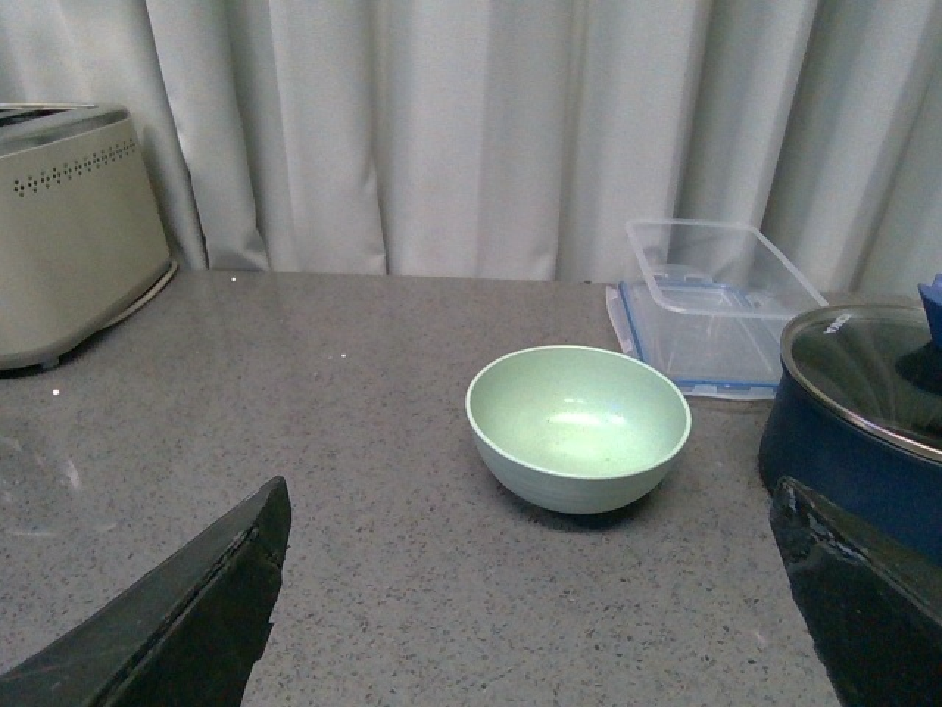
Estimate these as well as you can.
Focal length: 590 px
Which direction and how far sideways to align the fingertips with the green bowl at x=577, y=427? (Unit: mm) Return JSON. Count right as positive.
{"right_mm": 66}
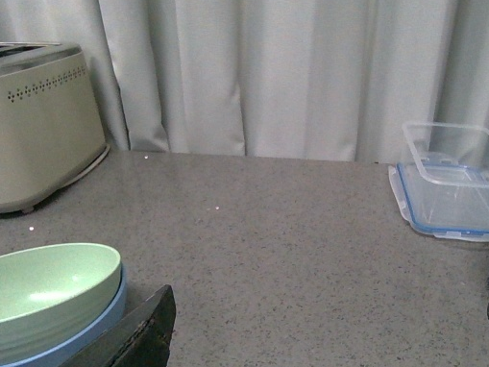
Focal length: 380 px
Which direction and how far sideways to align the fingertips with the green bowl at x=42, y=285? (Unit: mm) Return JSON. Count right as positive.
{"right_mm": -234}
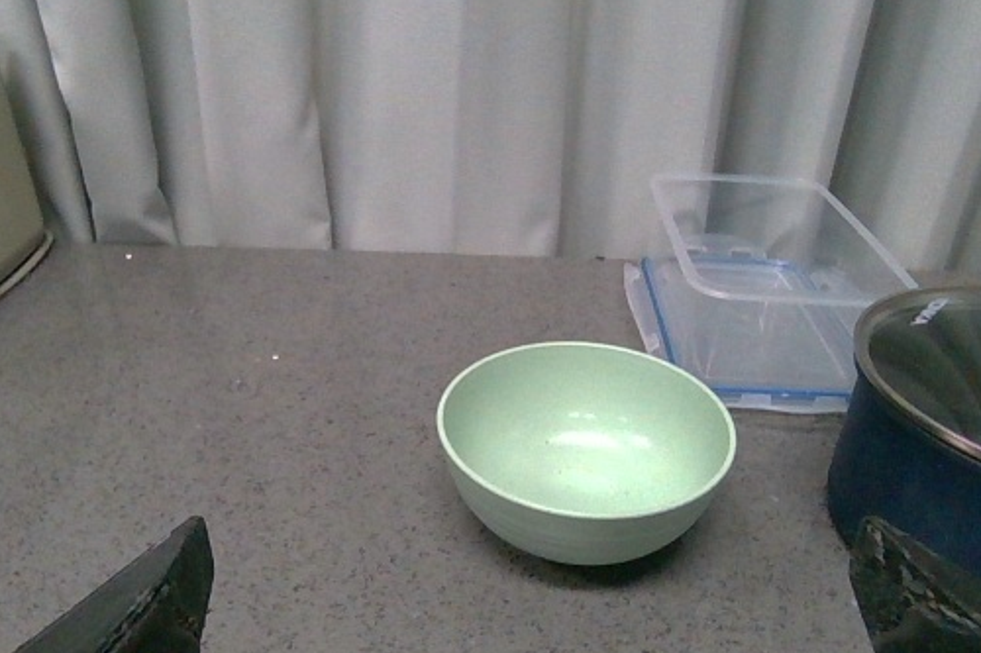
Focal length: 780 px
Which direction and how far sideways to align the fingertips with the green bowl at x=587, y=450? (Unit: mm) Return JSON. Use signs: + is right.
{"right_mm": 63}
